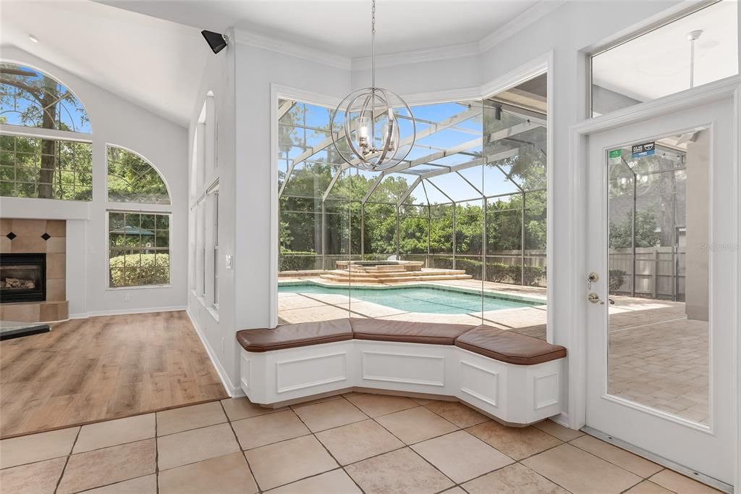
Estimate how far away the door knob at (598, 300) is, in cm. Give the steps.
Opposite edges: (587, 296), (615, 303)
True size ≈ 20.2 cm
Size in the image = √((615 − 587)² + (303 − 296)²) = 29 px
Focal length ≈ 380 px
Depth = focal length × true size ÷ size in the image = 380 × 20.2 ÷ 29 = 264.7 cm
